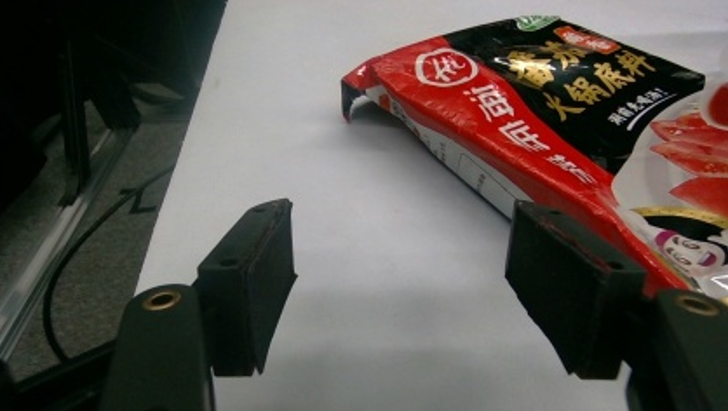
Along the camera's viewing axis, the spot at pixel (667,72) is 18 centimetres out.
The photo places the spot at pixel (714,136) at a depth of 15 centimetres.
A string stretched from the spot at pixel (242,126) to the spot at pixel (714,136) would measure 21 centimetres.
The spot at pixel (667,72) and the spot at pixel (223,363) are 23 centimetres apart.
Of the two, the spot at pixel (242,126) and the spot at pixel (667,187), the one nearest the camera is the spot at pixel (667,187).
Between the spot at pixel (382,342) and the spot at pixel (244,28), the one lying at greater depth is the spot at pixel (244,28).
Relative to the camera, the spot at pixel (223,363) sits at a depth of 7 centimetres.
